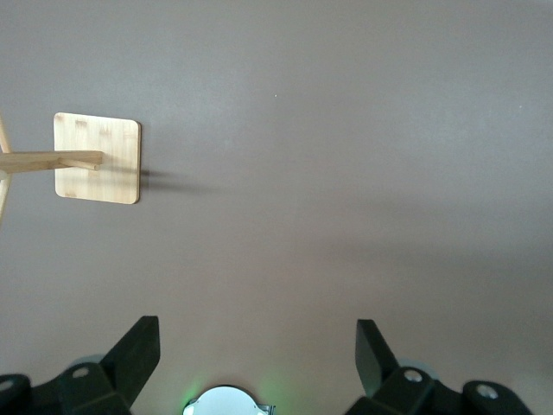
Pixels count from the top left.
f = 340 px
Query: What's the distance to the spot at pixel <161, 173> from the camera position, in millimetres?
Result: I'd say 647 mm.
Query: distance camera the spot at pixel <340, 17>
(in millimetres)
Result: Maybe 591 mm.
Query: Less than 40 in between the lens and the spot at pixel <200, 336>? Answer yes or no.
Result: yes
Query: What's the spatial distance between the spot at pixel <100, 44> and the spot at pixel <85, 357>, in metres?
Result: Best guess: 0.641 m.
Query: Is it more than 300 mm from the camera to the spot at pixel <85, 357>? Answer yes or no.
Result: yes
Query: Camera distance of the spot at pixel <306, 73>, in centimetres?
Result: I'd estimate 61.0 cm.
